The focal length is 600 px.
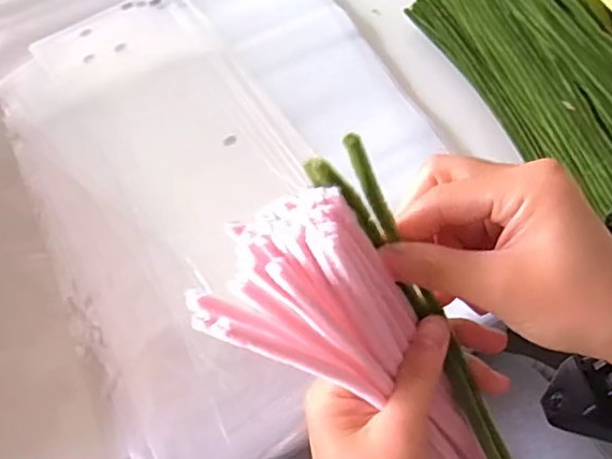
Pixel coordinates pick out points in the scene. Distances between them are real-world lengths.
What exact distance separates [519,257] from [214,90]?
1.406 feet

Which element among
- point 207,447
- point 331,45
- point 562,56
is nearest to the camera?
point 207,447

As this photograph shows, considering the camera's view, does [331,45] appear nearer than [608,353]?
No

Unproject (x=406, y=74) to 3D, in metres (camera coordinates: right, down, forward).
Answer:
(0.101, -0.150, 0.600)

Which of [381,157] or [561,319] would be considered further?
[381,157]

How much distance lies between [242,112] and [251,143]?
0.125ft

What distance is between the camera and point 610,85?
438 millimetres

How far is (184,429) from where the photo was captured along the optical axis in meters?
0.433

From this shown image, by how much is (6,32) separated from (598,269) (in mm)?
647

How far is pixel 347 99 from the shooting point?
567 millimetres

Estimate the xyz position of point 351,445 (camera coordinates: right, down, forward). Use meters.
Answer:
(0.019, 0.090, 0.247)

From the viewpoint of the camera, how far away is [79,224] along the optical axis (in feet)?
1.745

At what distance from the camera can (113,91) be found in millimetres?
604

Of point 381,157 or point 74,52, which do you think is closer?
point 381,157

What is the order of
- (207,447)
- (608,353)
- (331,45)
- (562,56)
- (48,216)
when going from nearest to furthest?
(608,353)
(207,447)
(562,56)
(48,216)
(331,45)

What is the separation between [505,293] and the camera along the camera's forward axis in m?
0.212

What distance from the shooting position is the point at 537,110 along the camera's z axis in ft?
1.606

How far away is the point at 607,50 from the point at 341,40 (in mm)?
254

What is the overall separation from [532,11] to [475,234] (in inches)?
13.06

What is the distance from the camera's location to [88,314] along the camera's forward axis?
486mm

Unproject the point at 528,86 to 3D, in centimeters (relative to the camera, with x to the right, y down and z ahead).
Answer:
(19.0, -12.3, 50.0)

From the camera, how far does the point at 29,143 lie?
59.0cm

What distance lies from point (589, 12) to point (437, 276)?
36.0 centimetres
